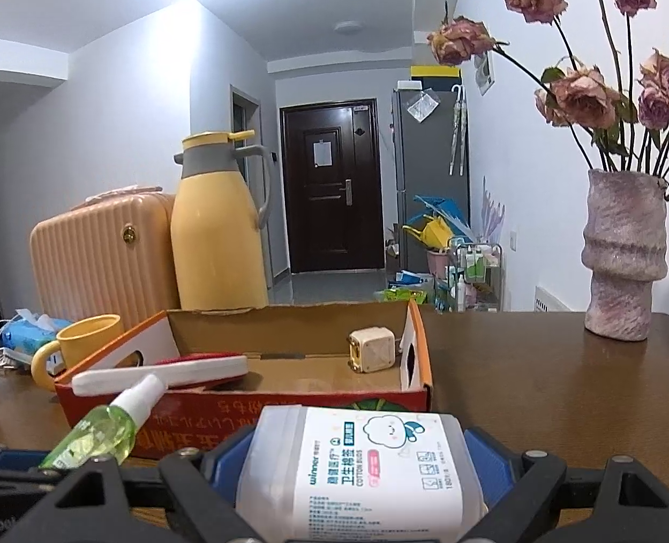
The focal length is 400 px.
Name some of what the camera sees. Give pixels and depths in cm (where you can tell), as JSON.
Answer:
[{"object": "clear cotton-bud jar", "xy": [362, 471]}, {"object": "box", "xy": [276, 417], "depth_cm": 12.3}]

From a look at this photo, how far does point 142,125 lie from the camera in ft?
8.846

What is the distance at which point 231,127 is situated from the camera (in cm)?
343.0

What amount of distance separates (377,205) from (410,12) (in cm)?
228.8

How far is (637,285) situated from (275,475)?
548 mm

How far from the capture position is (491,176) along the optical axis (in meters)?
2.148

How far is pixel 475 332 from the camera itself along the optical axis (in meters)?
0.529

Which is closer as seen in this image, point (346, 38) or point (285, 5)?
point (285, 5)

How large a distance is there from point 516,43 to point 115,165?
9.362ft

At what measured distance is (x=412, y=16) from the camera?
300.7cm

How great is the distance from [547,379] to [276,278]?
425.6cm

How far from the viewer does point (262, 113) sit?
4174 mm

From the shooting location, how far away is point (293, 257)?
16.195 feet

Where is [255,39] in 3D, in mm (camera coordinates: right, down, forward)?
(-847, -2466, 3623)

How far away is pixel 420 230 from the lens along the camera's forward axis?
9.257ft

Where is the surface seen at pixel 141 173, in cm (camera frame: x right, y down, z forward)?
(-148.3, -80.0, 276.6)

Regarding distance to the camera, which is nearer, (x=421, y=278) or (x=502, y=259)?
(x=502, y=259)

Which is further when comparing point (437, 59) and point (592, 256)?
point (592, 256)
